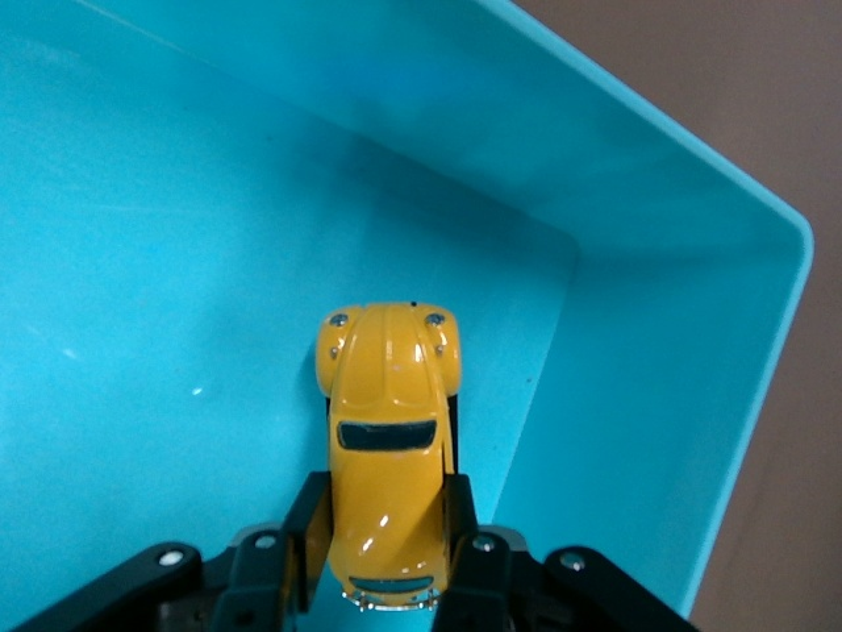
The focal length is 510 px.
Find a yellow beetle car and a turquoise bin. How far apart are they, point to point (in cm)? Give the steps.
Yellow beetle car: at (387, 447), depth ≈ 14.9 cm
Turquoise bin: at (658, 394), depth ≈ 20.2 cm
Gap across the image ≈ 10.4 cm
Depth gap = 20.2 - 14.9 = 5.3 cm
Straight-line distance = √(gap across the image² + depth gap²) = √(10.4² + 5.3²) = 11.7 cm
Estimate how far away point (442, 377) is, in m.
0.167
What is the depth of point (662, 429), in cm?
19.7
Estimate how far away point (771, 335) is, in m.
0.172
